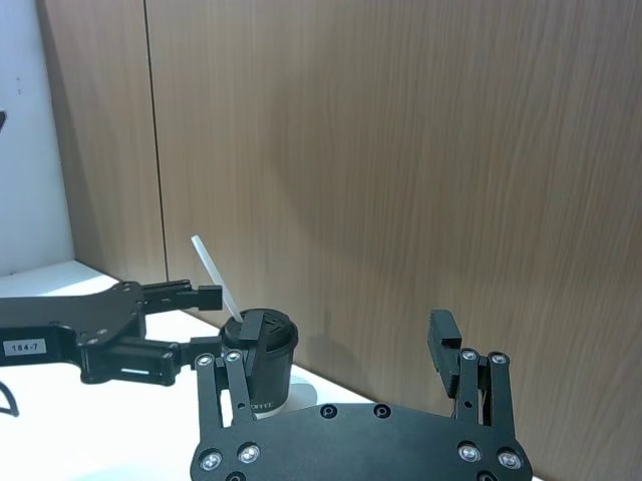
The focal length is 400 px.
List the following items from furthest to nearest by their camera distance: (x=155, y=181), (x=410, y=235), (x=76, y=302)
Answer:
(x=155, y=181) > (x=410, y=235) > (x=76, y=302)

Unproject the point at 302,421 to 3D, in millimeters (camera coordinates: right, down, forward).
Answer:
(-6, 52, 113)

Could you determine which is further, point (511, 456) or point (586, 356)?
point (586, 356)

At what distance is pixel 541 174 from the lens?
1.054 ft

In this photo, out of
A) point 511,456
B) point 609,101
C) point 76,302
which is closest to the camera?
point 511,456

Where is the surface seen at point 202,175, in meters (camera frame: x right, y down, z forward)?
(-0.176, -0.095, 0.575)

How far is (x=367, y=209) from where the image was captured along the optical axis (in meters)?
0.426

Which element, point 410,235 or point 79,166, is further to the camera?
point 79,166

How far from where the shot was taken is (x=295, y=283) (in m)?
0.515

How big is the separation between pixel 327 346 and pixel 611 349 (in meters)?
0.301

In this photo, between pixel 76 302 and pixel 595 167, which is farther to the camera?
pixel 595 167

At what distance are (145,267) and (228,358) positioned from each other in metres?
0.649

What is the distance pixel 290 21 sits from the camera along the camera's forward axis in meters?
0.428

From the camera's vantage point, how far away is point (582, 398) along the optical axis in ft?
1.122

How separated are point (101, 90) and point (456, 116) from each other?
615mm

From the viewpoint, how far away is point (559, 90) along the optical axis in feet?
0.986

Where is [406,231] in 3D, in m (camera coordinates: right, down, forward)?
(0.086, -0.009, 0.405)

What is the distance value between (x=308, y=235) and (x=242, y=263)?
13.6cm

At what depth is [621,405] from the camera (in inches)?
12.81

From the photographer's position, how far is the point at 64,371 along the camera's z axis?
514 mm

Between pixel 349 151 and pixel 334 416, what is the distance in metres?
0.341

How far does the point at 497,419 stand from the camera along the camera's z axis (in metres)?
0.128

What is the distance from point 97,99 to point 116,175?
13.5cm
